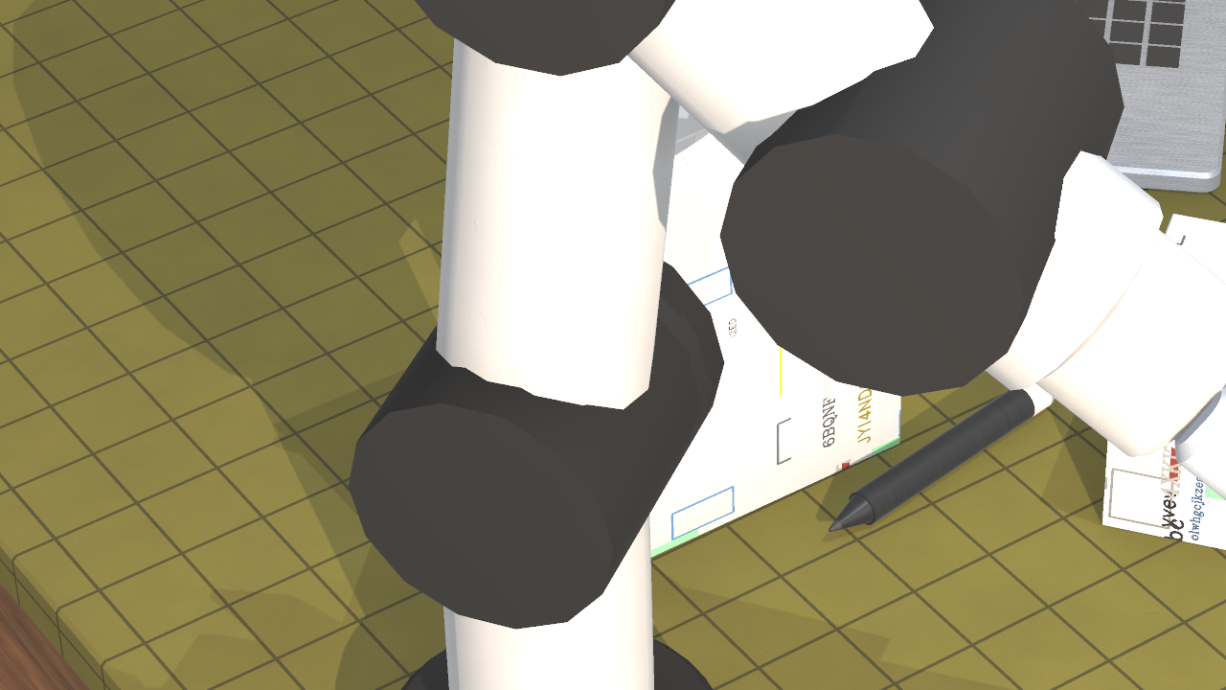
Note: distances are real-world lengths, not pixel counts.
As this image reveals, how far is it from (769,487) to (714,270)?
135 mm

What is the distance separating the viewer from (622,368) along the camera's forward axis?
4.880 ft

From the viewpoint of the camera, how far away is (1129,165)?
6.444 ft

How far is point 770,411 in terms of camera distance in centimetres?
176.7

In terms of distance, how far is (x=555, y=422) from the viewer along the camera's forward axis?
58.17 inches

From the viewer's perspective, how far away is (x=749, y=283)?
1375 mm

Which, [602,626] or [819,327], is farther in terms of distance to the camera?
[602,626]

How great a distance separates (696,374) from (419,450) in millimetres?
117

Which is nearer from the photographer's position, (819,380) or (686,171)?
(686,171)

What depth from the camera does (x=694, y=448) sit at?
175.3 centimetres

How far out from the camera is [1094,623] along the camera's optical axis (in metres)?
1.737

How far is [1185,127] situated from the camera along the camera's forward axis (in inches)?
78.19

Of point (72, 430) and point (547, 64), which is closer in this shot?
point (547, 64)

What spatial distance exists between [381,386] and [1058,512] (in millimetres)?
312

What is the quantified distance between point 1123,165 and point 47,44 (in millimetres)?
545

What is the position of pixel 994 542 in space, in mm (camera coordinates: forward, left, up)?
(1777, -164, -85)

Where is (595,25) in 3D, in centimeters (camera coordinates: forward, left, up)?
(134.4, 0.6, 10.4)
